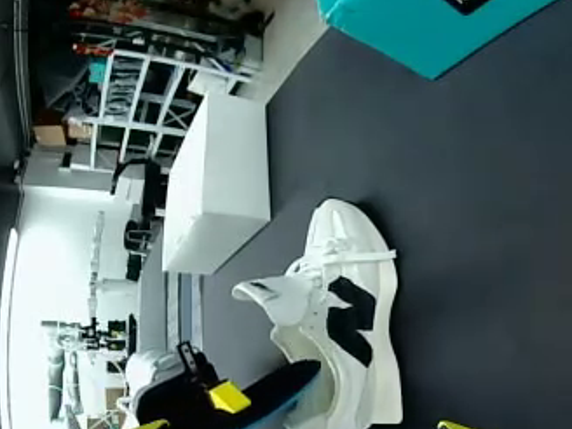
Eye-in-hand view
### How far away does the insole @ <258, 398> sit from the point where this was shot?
Its depth is about 0.312 metres.

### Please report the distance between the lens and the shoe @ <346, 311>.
0.369 metres, roughly.

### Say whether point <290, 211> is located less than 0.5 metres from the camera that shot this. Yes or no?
No.

